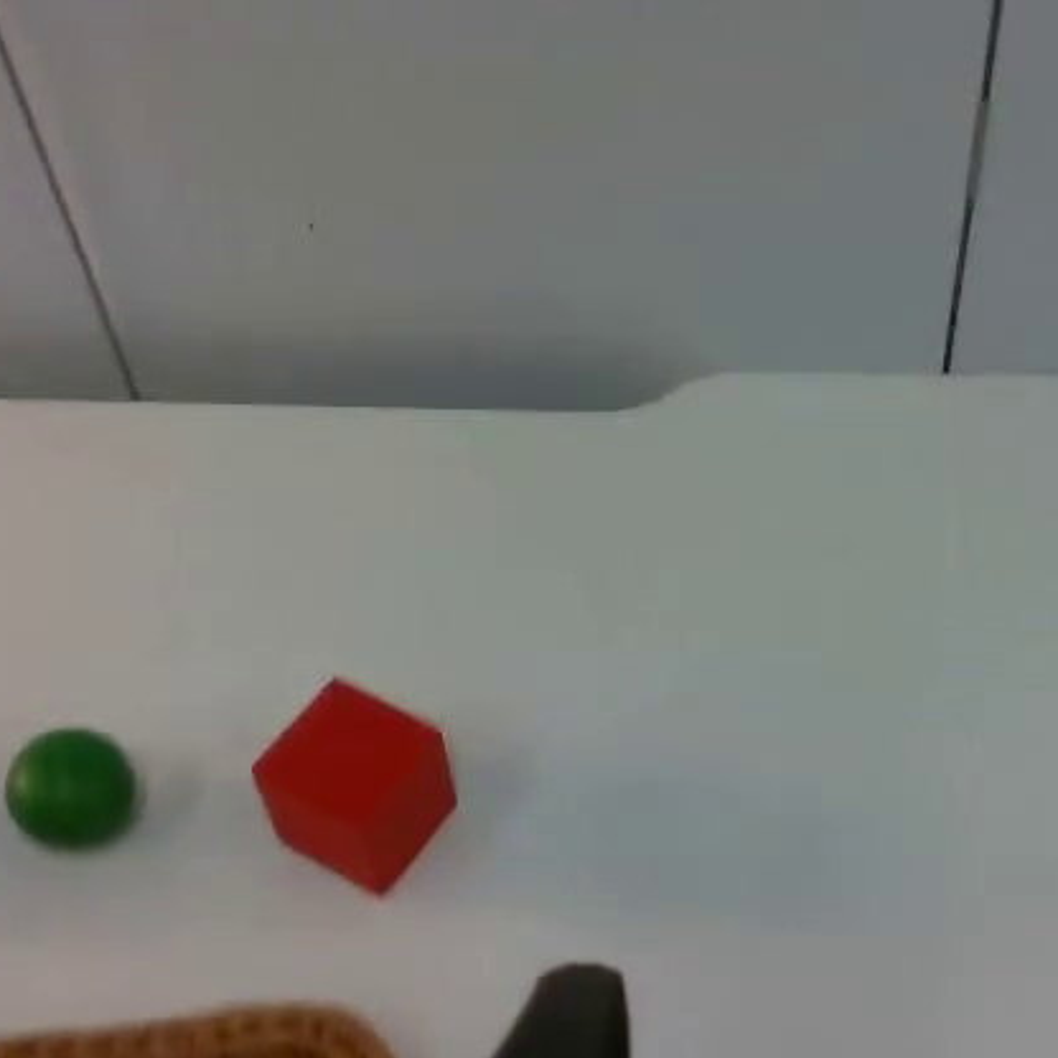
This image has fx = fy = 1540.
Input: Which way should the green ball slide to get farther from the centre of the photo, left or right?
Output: Left
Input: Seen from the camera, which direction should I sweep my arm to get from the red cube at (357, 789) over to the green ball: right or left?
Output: Left
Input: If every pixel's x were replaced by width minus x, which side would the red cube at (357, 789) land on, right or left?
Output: Right
